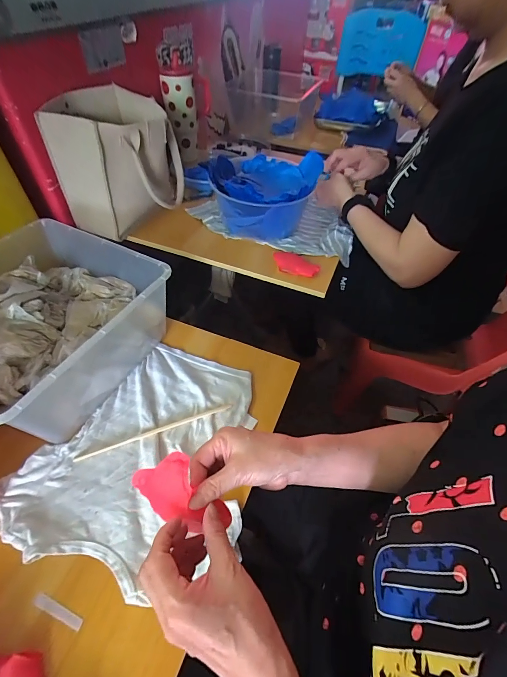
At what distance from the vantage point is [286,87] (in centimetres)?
142.6

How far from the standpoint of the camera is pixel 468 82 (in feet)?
1.746

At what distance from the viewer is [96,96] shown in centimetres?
63.0

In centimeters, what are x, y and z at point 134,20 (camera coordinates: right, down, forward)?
(-26.6, -70.9, 71.0)

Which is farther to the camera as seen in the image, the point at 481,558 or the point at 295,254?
the point at 295,254

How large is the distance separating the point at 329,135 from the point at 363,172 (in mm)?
607

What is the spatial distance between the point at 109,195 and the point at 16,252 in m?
0.200

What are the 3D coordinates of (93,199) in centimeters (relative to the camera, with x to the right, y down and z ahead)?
(-32.4, -28.3, 64.7)

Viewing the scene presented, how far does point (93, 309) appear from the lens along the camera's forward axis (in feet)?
1.724

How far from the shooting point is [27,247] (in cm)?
57.5

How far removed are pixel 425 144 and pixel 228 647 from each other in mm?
784

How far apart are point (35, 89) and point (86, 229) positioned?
0.801 feet

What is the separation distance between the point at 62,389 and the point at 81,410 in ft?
0.157

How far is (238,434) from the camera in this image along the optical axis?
1.111ft

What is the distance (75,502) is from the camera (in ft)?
1.329

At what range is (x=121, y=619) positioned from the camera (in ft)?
1.116

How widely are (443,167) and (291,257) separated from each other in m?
0.308

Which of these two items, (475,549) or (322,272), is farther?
(322,272)

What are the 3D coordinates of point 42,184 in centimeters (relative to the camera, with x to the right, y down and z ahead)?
(-43.6, -31.7, 65.7)

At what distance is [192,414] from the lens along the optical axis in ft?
1.590

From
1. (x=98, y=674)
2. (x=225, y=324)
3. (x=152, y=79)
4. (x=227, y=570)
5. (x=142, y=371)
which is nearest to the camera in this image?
(x=227, y=570)

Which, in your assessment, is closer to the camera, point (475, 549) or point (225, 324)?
point (475, 549)

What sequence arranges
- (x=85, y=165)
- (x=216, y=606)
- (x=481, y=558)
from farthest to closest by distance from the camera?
(x=85, y=165) > (x=216, y=606) > (x=481, y=558)
